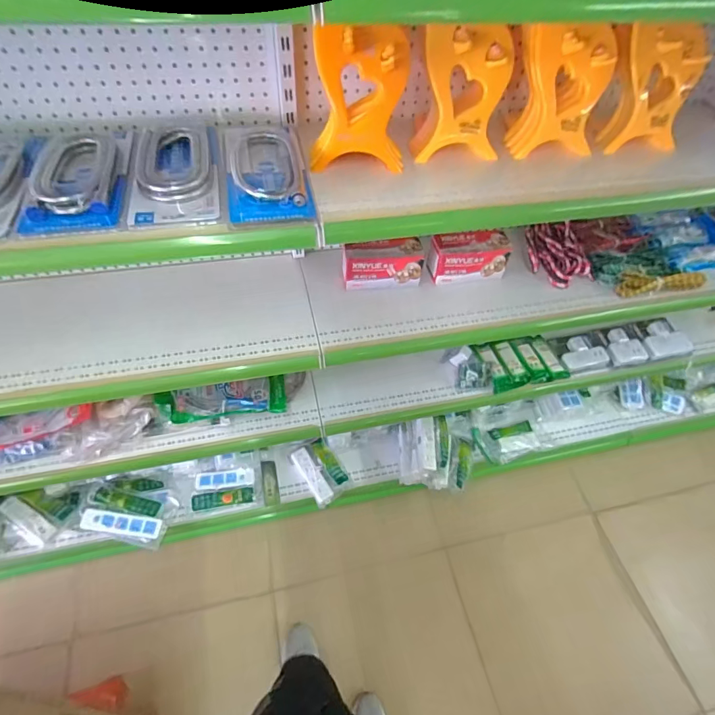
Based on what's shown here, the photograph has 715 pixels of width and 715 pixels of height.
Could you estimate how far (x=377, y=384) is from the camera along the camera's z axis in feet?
4.584

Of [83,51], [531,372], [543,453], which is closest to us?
[83,51]

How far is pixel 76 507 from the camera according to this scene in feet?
4.773

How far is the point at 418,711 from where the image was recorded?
1353 mm

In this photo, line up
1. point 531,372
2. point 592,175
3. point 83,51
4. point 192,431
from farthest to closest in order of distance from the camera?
point 531,372 > point 192,431 > point 592,175 > point 83,51

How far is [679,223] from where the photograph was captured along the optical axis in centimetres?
136.9

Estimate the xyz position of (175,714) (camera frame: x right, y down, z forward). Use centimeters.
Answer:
(-57.5, 112.8, 134.2)

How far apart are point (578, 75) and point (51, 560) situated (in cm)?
209.2

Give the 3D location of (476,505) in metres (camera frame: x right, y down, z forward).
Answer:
(0.505, 0.628, 1.804)

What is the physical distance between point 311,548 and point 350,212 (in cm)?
129.9

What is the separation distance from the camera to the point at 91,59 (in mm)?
739

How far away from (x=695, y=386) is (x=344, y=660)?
1924 mm

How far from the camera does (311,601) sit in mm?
1489

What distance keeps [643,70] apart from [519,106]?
233mm

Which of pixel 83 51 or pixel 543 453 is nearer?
pixel 83 51

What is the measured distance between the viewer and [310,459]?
1.603m

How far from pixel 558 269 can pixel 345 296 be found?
58.7 cm

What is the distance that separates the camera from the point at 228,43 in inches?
30.03

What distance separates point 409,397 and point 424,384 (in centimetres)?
6.5

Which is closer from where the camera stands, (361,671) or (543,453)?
(361,671)

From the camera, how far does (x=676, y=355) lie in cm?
147.6

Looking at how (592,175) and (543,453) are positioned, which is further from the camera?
(543,453)

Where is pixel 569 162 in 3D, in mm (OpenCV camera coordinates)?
(426, -392, 853)
